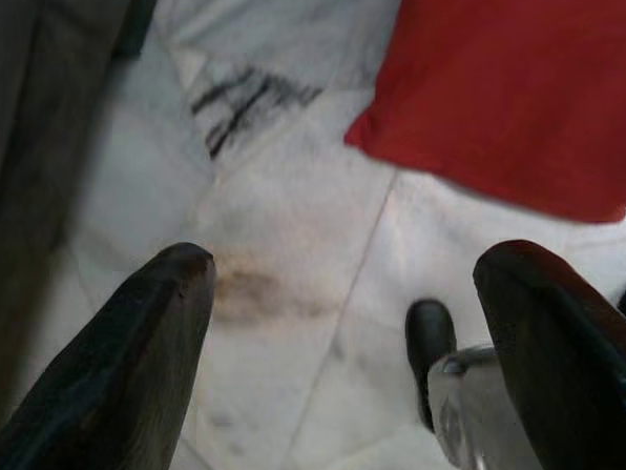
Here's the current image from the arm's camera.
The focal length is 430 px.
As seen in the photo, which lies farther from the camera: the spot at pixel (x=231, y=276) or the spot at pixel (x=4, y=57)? The spot at pixel (x=231, y=276)
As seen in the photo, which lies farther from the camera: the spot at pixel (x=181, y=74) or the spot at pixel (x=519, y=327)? The spot at pixel (x=181, y=74)
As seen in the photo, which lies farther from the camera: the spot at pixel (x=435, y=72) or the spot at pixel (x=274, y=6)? The spot at pixel (x=274, y=6)
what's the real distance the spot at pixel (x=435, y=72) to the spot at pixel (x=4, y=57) 17.6 inches
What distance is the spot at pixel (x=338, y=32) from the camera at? 25.2 inches
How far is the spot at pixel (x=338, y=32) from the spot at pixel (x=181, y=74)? 10.2 inches
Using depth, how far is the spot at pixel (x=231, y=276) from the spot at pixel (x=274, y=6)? 16.7 inches
